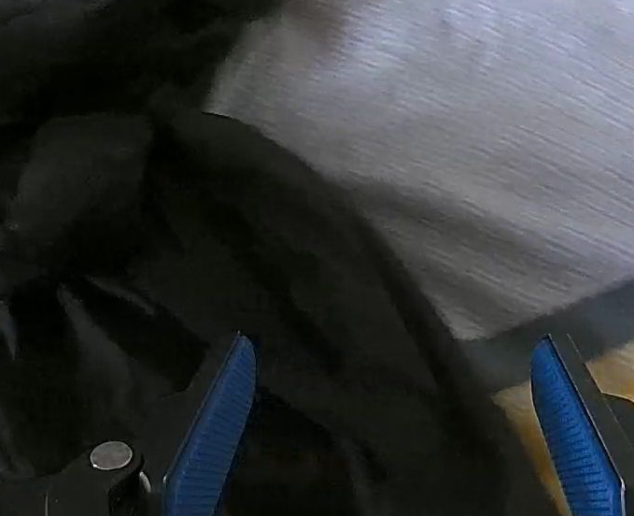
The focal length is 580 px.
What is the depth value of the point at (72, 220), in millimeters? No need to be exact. 188
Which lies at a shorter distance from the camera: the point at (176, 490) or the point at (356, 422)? point at (176, 490)
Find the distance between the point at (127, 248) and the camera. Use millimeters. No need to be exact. 209
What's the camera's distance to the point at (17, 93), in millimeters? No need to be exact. 224
